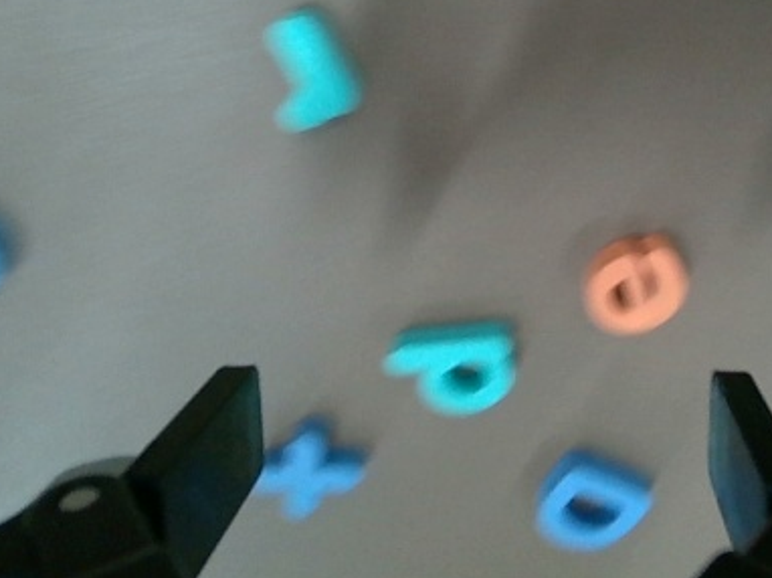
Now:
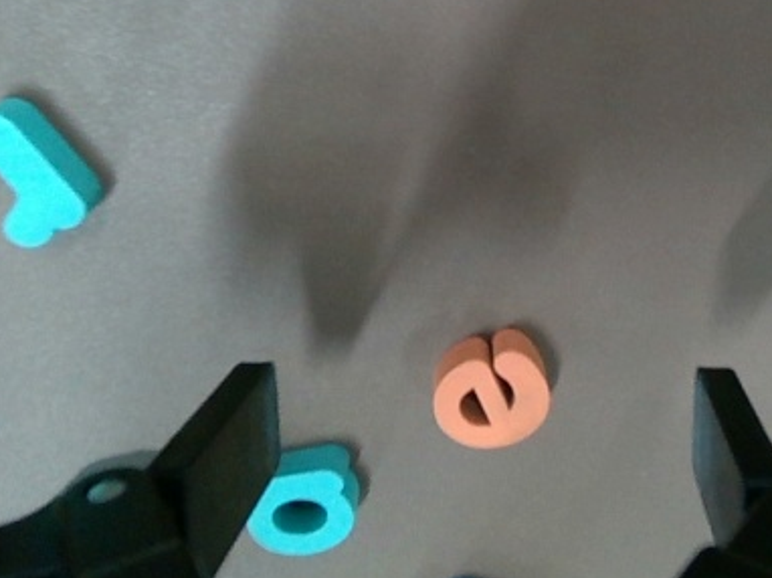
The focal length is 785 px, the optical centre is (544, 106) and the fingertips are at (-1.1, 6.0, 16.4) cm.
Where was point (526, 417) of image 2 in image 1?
[664, 305]
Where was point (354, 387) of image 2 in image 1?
[522, 272]
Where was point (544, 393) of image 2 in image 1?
[682, 285]
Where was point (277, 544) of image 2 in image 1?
[445, 401]
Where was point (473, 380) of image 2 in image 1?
[625, 273]
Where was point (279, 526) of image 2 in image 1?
[447, 387]
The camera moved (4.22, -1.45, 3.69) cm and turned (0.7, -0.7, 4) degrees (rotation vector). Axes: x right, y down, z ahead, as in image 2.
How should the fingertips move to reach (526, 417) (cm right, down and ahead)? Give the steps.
Match in image 1: (664, 305)
Lens distortion: small
Without the rotation = (664, 305) rotated by (-0.7, 0.7, -4) degrees = (688, 306)
Disparity in x = 688 - 526 = 162 px
Pixels from centre = 688 - 544 = 144 px
Depth = (focal length * move right - pixels from centre * move ahead) / disparity = (785 * 4.22 - 144 * 3.69) / 162 = (3312.7 - 531.36) / 162 = 2781.34 / 162 = 17.2 cm
Right of the camera = (x - centre x) * depth / focal length = (526 - 544) * 17.2 / 785 = -0.4 cm
Down from the camera = (y - centre y) * depth / focal length = (417 - 106) * 17.2 / 785 = 6.8 cm
From the fingertips = (right, down, depth) - fingertips = (-0.4, 6.8, 17.2) - (-1.1, 6.0, 16.4) = (0.7, 0.8, 0.8) cm
Would the fingertips close on that exact spot? maybe
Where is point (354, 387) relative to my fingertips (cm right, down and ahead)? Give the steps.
Match in image 1: (522, 272)
Lens distortion: small
Without the rotation = (522, 272) rotated by (-0.7, 0.7, -4) degrees = (544, 283)
Disparity in x = 544 - 354 = 190 px
Pixels from centre = 544 - 544 = 0 px
Depth = (focal length * move right - pixels from centre * move ahead) / disparity = (785 * 4.22 - 0 * 3.69) / 190 = (3312.7 - 0) / 190 = 3312.7 / 190 = 17.4 cm
Right of the camera = (x - centre x) * depth / focal length = (354 - 544) * 17.4 / 785 = -4.2 cm
Down from the camera = (y - centre y) * depth / focal length = (387 - 106) * 17.4 / 785 = 6.2 cm
From the fingertips = (right, down, depth) - fingertips = (-4.2, 6.2, 17.4) - (-1.1, 6.0, 16.4) = (-3.1, 0.2, 1.0) cm
Would the fingertips close on that exact spot? maybe
